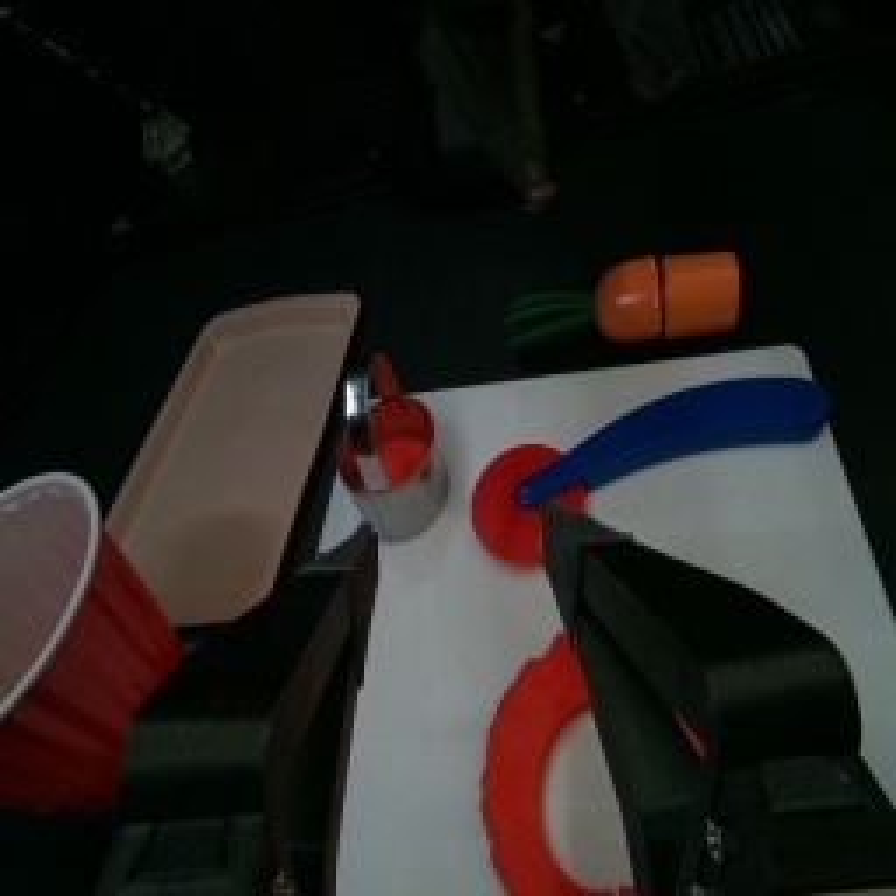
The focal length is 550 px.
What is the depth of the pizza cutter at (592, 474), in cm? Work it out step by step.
Real size ≈ 17.7 cm
Opposite edges: (477, 527), (805, 378)
Size in the image = √((805 - 477)² + (527 - 378)²) = 360 px
Distance from the camera = focal length × real size / size in the image = 550 × 17.7 / 360 = 27.0 cm
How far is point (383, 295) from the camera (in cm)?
43.0
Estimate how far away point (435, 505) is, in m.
0.30
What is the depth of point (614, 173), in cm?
42.6
